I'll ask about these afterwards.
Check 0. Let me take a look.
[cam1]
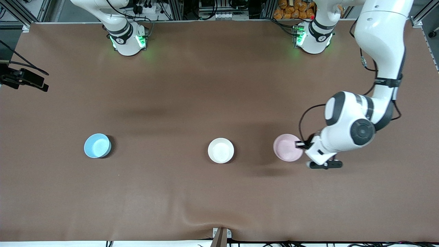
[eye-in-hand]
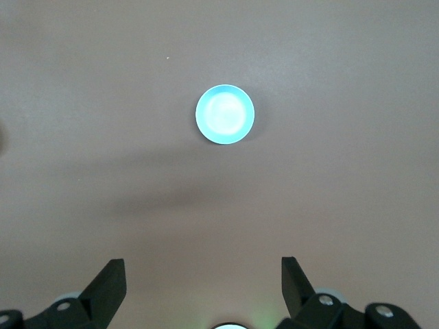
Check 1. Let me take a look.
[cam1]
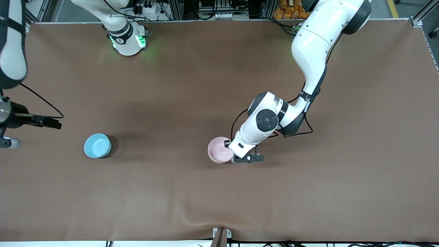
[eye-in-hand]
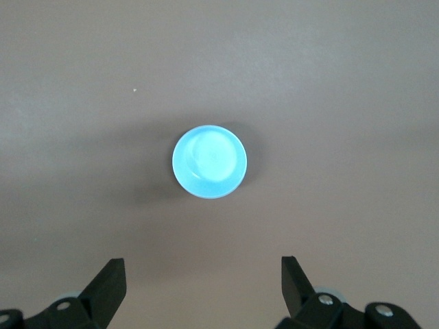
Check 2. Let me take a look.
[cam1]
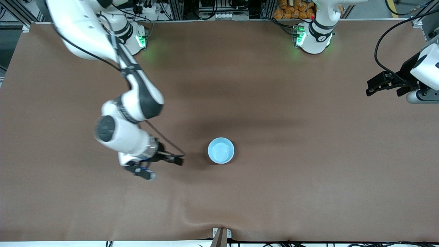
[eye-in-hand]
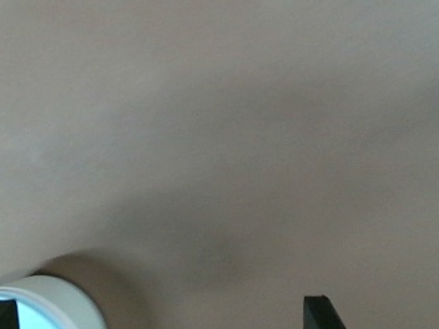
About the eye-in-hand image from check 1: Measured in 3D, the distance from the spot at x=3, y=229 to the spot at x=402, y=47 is 78cm.
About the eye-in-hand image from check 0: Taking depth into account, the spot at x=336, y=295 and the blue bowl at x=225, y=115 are 53cm apart.
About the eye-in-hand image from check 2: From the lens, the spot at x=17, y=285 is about 34cm away.
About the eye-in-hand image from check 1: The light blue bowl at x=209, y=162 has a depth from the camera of 47cm.
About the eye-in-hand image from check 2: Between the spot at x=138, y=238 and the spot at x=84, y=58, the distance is 14cm.
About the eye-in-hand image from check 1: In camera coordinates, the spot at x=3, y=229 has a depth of 50cm.
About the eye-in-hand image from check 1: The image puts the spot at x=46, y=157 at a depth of 47cm.
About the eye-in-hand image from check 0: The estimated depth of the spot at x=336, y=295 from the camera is 67cm.
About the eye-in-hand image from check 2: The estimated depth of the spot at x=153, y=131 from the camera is 34cm.
